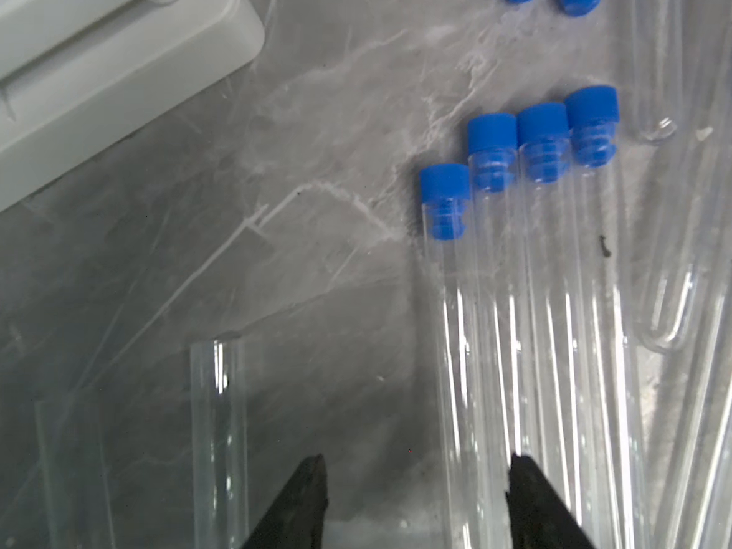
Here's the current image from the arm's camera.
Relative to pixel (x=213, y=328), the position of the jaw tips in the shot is lower.
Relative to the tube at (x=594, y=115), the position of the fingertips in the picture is lower.
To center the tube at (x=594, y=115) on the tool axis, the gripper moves 0.051 m to the right and 0.063 m up.
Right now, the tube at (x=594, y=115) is 0.105 m from the gripper tips.
